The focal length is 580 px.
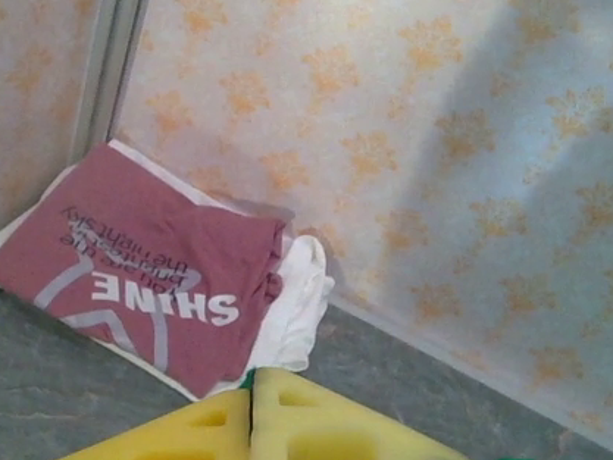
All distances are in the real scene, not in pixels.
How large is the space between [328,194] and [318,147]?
0.055m

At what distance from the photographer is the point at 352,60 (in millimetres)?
549

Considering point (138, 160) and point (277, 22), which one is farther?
point (138, 160)

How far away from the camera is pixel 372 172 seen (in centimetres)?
60.4

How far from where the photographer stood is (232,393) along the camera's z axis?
8.6 centimetres

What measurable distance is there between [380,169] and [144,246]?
250 mm

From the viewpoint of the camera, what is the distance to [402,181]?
601 mm

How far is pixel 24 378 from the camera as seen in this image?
440mm

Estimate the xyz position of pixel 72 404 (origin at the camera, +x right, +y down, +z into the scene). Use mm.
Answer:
(-182, 136, 442)

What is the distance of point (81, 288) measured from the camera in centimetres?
46.9

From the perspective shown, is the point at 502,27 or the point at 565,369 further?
the point at 565,369

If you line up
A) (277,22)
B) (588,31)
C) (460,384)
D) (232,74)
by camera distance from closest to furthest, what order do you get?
(588,31), (277,22), (232,74), (460,384)

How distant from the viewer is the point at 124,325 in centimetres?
46.8

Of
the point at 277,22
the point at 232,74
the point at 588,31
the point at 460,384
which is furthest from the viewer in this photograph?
the point at 460,384

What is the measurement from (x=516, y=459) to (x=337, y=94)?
0.388 meters

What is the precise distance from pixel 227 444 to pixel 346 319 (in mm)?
576

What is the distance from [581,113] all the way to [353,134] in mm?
202

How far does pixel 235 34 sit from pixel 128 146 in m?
0.198

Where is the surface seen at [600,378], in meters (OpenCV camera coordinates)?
(0.311, 0.157, 0.662)

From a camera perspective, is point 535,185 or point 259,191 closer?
point 535,185

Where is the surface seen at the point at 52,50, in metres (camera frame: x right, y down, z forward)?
(-0.233, -0.165, 0.500)

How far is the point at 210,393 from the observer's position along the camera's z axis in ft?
1.620

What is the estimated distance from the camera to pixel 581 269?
0.603m
